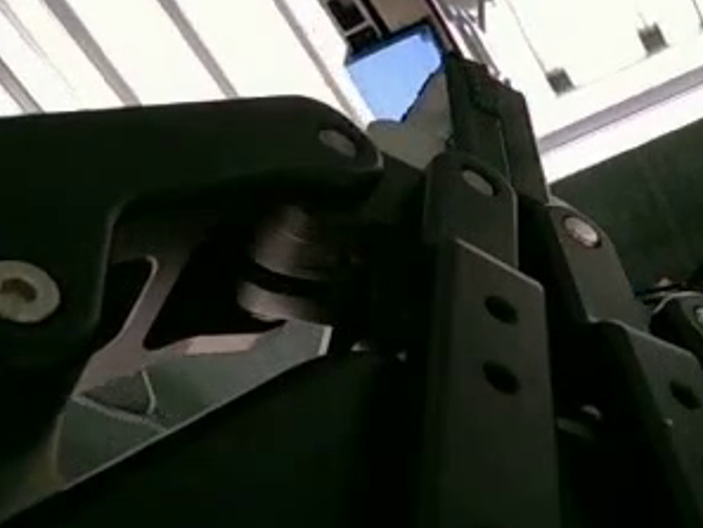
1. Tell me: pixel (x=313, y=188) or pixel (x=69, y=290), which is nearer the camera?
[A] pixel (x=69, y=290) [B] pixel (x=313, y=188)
[A]
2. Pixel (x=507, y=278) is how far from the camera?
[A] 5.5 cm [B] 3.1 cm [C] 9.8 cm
[C]
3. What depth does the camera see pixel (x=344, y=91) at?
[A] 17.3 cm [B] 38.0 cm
[B]
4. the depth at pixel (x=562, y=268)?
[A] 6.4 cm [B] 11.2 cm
[B]
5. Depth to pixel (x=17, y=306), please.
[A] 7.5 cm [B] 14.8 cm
[A]
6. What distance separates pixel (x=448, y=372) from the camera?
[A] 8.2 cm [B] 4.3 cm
[A]
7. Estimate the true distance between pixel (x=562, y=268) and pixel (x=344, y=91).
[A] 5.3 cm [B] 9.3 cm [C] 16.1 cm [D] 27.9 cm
[D]
